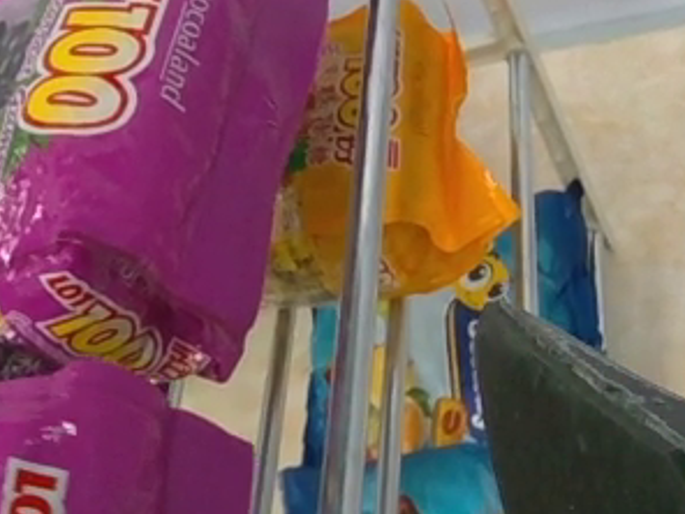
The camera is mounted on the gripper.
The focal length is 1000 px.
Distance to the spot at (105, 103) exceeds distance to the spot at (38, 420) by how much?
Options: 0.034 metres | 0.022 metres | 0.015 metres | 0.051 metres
0.034 metres
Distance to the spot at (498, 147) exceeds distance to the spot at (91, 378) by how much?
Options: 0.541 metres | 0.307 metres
0.541 metres
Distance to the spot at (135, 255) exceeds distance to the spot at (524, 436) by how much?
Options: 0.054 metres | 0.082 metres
0.082 metres
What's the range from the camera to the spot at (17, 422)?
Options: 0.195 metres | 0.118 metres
0.195 metres
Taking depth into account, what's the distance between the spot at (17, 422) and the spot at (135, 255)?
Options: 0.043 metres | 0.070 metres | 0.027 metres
0.043 metres
